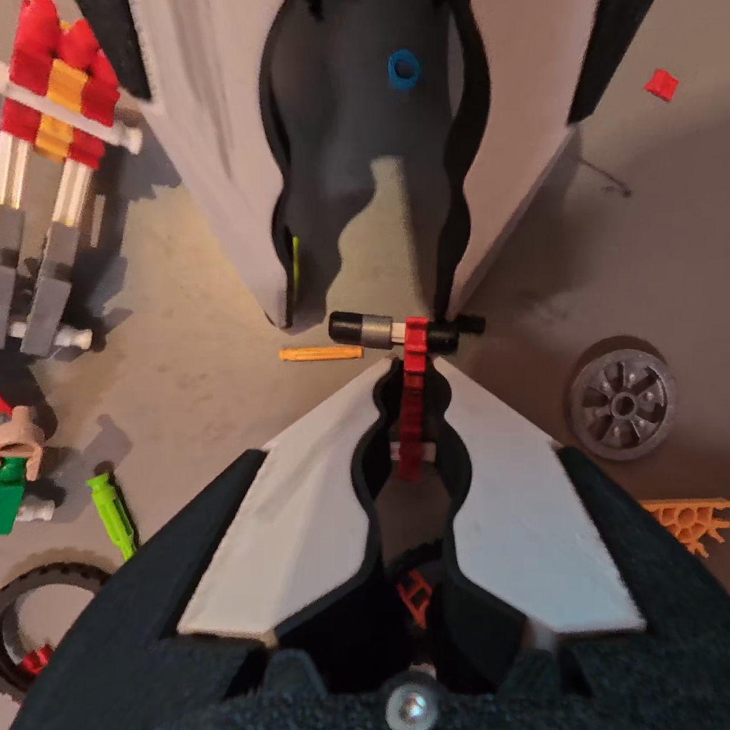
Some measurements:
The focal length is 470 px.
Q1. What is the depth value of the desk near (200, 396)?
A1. 15.5 cm

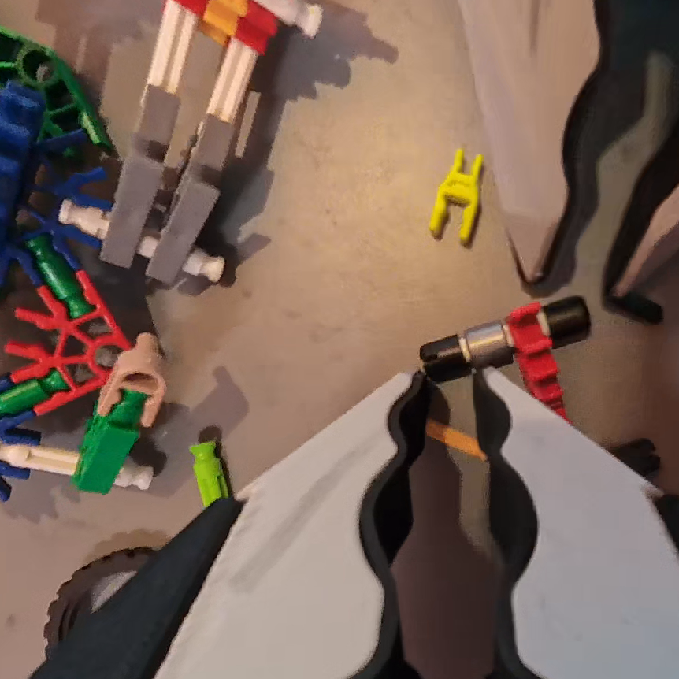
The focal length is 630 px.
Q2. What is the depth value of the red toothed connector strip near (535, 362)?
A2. 13.5 cm

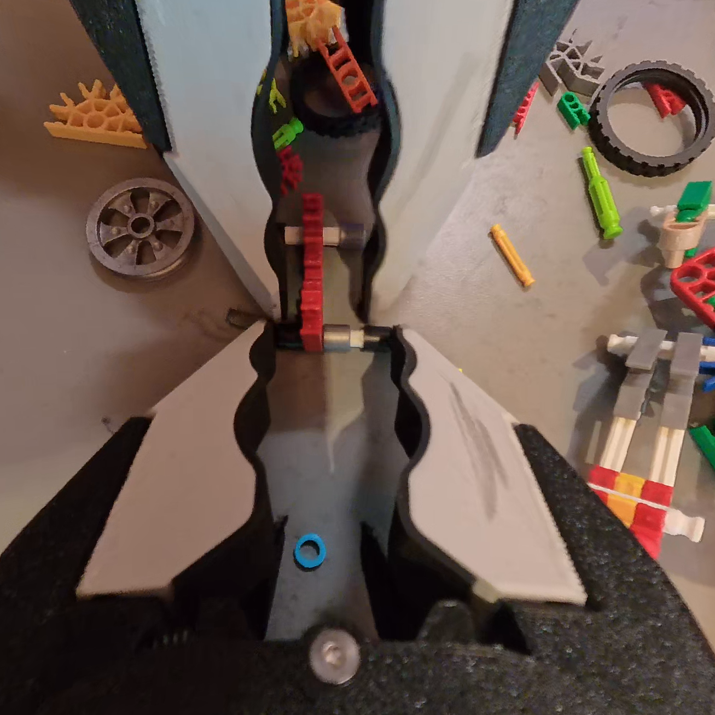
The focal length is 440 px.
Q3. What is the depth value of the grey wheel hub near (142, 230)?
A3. 16.2 cm

